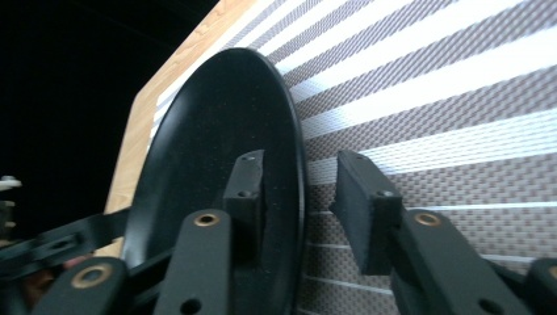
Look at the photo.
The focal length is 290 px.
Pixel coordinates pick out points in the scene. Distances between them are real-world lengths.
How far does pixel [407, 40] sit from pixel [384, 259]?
8.2cm.

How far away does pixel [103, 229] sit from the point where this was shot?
19.8cm.

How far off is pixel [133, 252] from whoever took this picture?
21.5cm.

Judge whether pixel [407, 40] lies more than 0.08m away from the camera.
Yes.

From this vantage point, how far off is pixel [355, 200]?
7.7cm.

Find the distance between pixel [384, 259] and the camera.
7.1cm.

